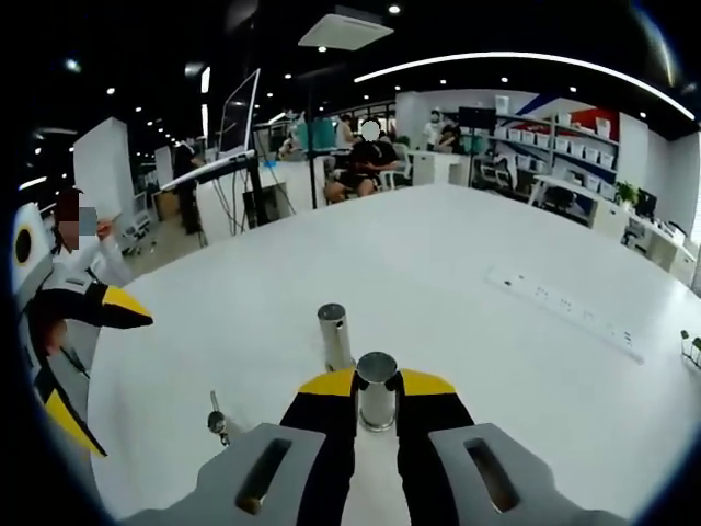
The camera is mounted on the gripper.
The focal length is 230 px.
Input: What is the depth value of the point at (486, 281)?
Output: Approximately 28.5 cm.
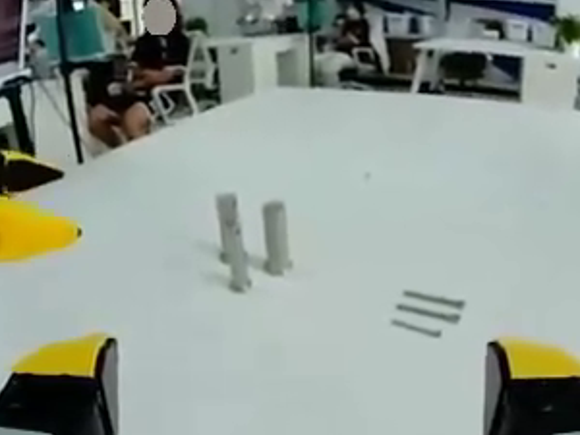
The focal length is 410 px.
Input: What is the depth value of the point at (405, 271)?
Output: Approximately 35.7 cm.
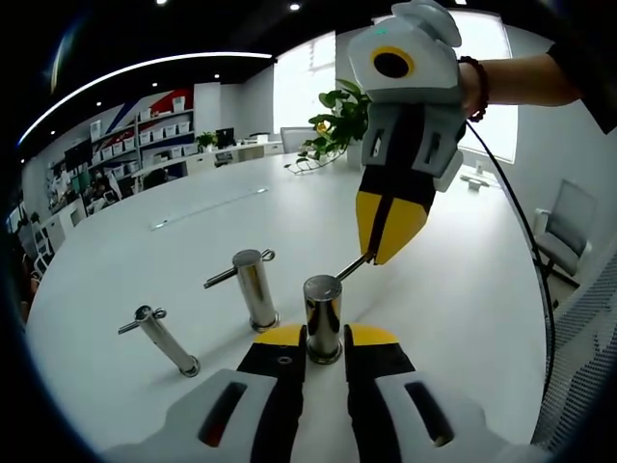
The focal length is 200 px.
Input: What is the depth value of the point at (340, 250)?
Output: Approximately 24.8 cm.
